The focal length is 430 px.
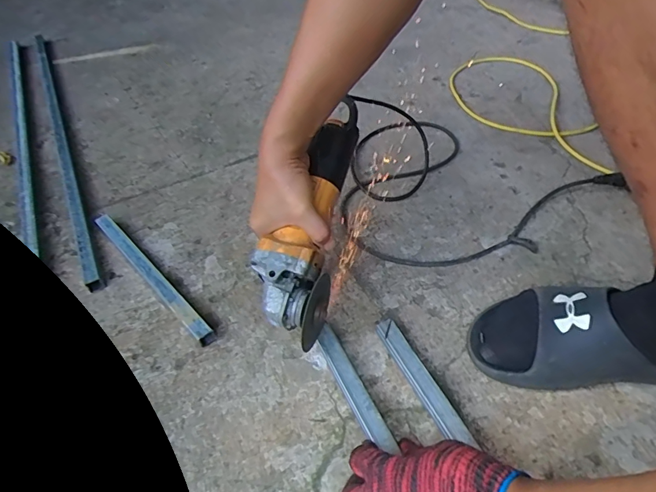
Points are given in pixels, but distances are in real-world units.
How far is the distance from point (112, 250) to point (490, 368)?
0.527 meters

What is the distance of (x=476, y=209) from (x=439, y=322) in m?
0.213

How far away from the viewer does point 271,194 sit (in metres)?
0.461

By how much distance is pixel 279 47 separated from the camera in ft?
3.580

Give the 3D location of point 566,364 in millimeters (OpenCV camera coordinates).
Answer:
(234, 116, 424)

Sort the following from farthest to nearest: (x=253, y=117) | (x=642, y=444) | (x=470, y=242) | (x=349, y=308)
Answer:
(x=253, y=117) > (x=470, y=242) > (x=349, y=308) > (x=642, y=444)

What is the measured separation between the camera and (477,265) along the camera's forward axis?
57.5 centimetres

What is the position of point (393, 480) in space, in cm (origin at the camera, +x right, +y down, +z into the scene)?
(5.2, 18.7, 34.4)

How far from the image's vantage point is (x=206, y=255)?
615 mm

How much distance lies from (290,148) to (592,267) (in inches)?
16.35

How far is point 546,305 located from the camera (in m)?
0.460

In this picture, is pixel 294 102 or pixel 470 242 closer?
pixel 294 102

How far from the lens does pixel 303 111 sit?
1.418ft

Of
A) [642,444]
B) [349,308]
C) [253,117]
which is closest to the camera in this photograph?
[642,444]

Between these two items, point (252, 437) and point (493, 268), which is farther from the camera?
point (493, 268)

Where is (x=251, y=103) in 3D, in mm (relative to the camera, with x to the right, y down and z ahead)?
(-158, -297, 899)

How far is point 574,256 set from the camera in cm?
57.1

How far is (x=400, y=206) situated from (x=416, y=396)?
300 mm

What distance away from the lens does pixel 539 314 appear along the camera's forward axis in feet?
1.491

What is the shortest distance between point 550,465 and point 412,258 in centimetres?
28.0

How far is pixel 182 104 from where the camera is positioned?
0.909 meters

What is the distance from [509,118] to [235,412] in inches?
27.13

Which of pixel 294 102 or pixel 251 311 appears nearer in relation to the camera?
pixel 294 102
